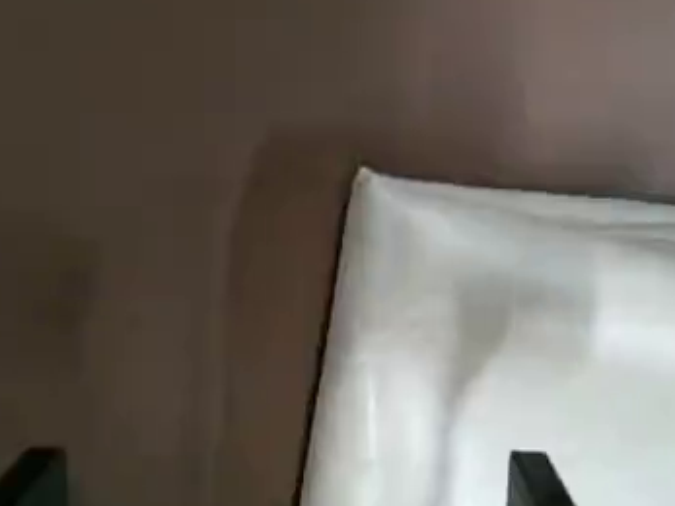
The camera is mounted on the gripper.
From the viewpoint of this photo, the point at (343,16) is 0.169 m away.
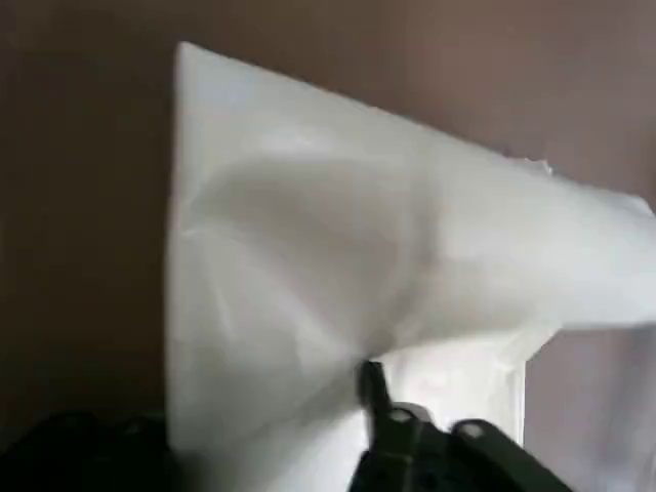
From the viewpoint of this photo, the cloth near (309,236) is 0.142 m away.
